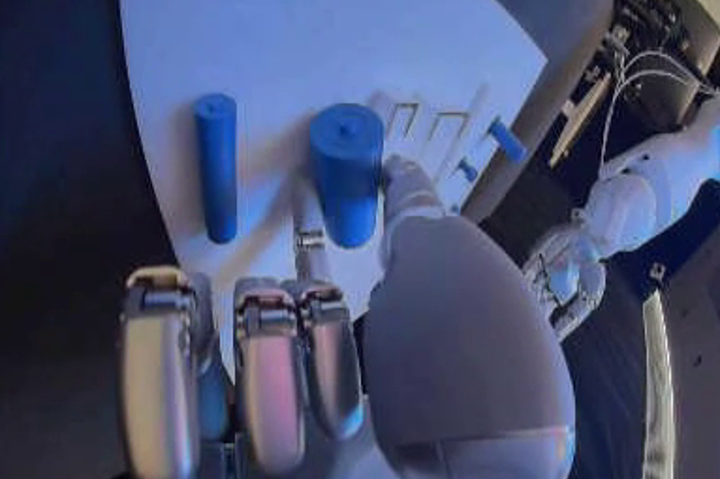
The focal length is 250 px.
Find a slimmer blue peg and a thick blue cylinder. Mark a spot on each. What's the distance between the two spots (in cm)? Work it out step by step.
Slimmer blue peg: pixel (219, 166), depth: about 7.5 cm
Thick blue cylinder: pixel (346, 169), depth: about 10.3 cm
Gap across the image: about 4.2 cm
Depth gap = 10.3 - 7.5 = 2.8 cm
Distance = sqrt(gap across the image^2 + depth gap^2) = sqrt(4.2^2 + 2.8^2) = 5.0 cm
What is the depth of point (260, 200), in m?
0.12
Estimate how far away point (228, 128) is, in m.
0.07
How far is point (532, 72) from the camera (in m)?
0.23
